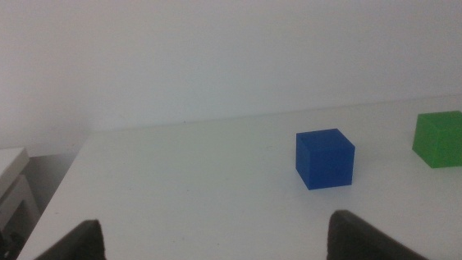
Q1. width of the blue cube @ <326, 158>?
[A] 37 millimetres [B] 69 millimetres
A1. B

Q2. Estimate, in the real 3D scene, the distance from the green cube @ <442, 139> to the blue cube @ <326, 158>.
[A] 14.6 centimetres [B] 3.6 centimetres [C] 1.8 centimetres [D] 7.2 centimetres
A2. A

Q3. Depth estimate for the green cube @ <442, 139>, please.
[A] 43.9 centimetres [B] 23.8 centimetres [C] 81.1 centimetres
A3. A

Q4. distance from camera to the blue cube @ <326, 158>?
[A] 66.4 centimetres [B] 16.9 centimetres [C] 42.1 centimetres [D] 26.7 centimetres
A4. C

